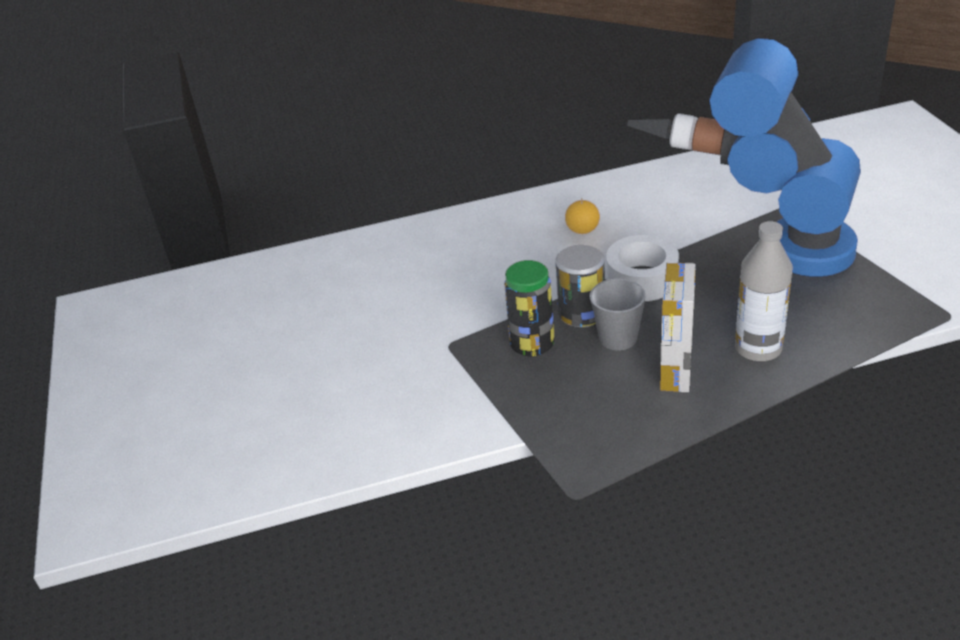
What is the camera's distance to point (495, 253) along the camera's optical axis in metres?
1.766

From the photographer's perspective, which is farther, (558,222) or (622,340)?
(558,222)

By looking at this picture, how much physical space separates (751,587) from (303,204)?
1865mm

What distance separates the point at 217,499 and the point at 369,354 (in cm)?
33.4

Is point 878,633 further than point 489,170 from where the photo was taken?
No

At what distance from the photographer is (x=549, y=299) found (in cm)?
149.3

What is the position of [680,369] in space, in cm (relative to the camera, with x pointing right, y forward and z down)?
(28.0, 143.1, 6.9)

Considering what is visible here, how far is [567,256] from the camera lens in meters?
1.549

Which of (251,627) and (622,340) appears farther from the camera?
(251,627)

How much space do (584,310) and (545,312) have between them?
0.091 metres

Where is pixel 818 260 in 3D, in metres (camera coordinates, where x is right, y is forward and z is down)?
(0.532, 1.610, -0.093)

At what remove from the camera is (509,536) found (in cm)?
213.1

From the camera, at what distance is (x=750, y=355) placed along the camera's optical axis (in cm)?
149.2

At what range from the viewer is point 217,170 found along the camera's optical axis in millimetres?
3440

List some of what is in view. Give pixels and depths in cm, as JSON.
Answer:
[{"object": "cup", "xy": [618, 323], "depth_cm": 149.4}, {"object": "bottle", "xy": [763, 296], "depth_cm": 141.8}]

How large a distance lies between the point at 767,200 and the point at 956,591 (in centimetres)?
83.0

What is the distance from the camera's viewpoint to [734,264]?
1.676 m

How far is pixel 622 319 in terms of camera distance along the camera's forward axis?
148.8cm
